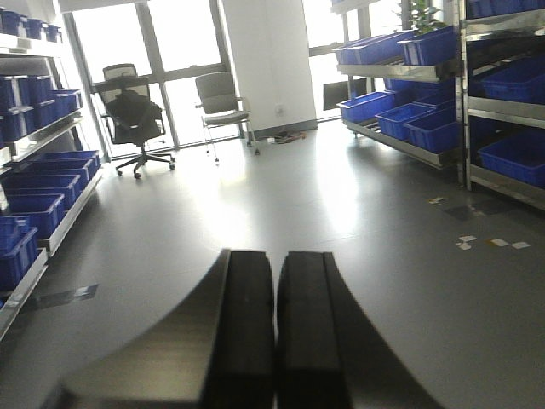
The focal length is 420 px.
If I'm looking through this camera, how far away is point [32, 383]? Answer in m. 1.545 metres
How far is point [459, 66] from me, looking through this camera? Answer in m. 2.405 metres
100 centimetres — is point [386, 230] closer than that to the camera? no
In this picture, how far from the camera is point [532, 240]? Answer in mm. 1917 millimetres
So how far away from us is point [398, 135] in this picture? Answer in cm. 310.7 centimetres
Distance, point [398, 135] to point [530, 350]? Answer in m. 2.004 metres
